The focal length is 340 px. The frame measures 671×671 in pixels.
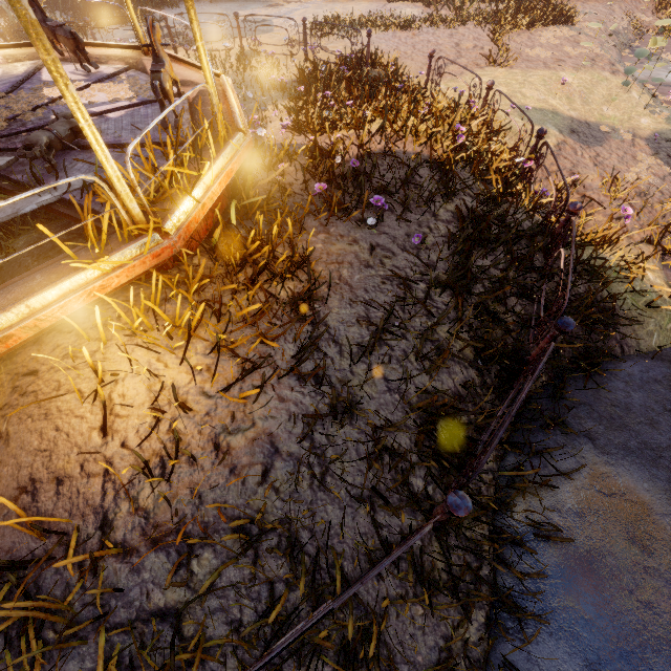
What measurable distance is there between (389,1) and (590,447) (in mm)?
17416

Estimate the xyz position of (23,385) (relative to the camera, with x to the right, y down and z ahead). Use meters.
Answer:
(-2.63, 0.42, 2.83)

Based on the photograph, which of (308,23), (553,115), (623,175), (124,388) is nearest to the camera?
(124,388)

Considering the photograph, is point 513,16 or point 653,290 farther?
point 513,16

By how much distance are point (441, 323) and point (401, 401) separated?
3.29ft

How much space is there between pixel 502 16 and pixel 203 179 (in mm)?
14352

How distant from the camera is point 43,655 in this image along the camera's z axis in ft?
7.06

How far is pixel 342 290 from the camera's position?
4133mm

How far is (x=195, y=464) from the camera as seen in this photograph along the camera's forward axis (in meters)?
2.53

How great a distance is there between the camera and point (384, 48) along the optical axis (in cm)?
1052

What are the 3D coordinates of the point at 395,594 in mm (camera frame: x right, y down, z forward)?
(478, 2059, 2662)

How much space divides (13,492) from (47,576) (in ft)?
2.18

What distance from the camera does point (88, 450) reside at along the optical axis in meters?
2.51

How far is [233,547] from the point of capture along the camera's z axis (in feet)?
8.00

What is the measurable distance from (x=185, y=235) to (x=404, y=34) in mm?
12543

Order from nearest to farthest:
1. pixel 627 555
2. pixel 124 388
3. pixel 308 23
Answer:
pixel 124 388
pixel 627 555
pixel 308 23

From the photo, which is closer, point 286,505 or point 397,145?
point 286,505

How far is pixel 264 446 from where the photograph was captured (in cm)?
270

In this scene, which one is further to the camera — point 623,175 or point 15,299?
point 623,175

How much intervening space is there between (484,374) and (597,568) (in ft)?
6.66

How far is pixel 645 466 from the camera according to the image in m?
3.71

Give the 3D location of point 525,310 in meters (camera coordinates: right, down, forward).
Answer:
(2.43, -0.31, 4.29)

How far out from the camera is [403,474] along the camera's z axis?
283 centimetres
